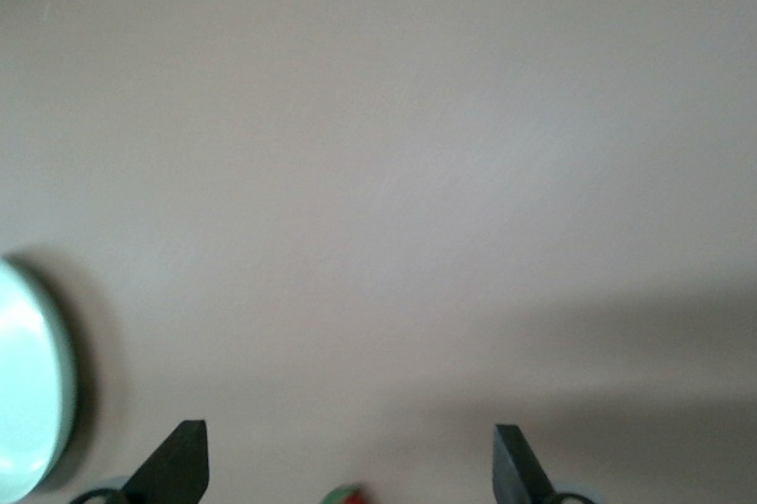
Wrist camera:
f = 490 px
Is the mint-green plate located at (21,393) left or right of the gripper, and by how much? left: 279 mm
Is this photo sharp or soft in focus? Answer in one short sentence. The photo is soft and slightly blurry overall.
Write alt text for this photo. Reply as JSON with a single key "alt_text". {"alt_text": "A blurry view of a plain pale surface with a rounded mint-green object cut off at the left, two dark gripper fingers at the bottom, and a bit of something red and green between them."}
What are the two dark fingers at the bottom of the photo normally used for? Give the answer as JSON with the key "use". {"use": "gripping and picking up objects"}
